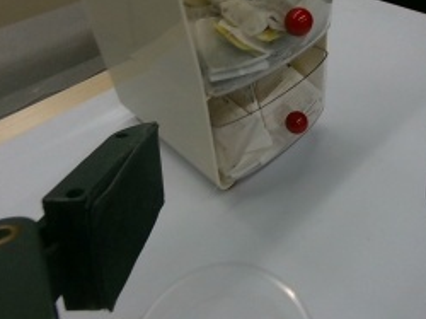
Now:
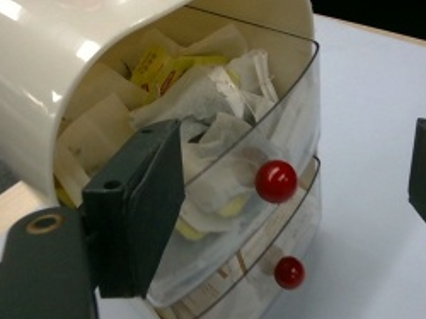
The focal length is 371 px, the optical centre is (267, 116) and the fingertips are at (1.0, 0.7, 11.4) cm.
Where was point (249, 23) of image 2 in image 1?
out of view
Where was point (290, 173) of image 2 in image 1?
[309, 16]
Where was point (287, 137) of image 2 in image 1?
[308, 5]
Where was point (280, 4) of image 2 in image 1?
out of view
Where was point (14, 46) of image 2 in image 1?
out of view
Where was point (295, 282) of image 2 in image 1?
[300, 128]
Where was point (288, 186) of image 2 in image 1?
[306, 24]
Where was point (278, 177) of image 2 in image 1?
[300, 16]
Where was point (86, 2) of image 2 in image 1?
out of view
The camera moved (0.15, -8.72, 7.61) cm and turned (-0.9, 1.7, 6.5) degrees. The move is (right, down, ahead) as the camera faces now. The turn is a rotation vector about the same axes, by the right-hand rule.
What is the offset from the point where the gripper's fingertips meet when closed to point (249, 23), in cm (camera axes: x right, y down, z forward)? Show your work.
In image 1: out of view, so can't triangulate
Depth ≈ 19.0 cm
Right of the camera = (x − centre x) × depth / focal length = (249 − 267) × 19.0 / 371 = -0.9 cm
Down from the camera = (y − centre y) × depth / focal length = (23 − 116) × 19.0 / 371 = -4.8 cm
From the fingertips = (right, down, depth) − fingertips = (-0.9, -4.8, 19.0) − (1.0, 0.7, 11.4) = (-1.9, -5.5, 7.6) cm
Would closing now pinch that exact spot? no
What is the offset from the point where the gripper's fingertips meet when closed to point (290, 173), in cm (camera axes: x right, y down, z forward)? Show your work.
In image 1: (309, 16)
Lens distortion: small
Without the rotation = (309, 16) rotated by (0.9, -1.7, -6.5) degrees = (286, 6)
Shift in y = 6 − 173 = -167 px
Pixels from centre = 6 − 116 = -110 px
Depth = (focal length × move down − pixels from centre × move ahead) / shift = (371 × (-8.72) − (-110) × 7.61) / (-167) = (-3235.12 − (-837.1)) / (-167) = -2398.02 / (-167) = 14.4 cm
Right of the camera = (x − centre x) × depth / focal length = (290 − 267) × 14.4 / 371 = 0.9 cm
Down from the camera = (y − centre y) × depth / focal length = (173 − 116) × 14.4 / 371 = 2.2 cm
From the fingertips = (right, down, depth) − fingertips = (0.9, 2.2, 14.4) − (1.0, 0.7, 11.4) = (-0.1, 1.5, 3.0) cm
Would closing now pinch that exact spot? no
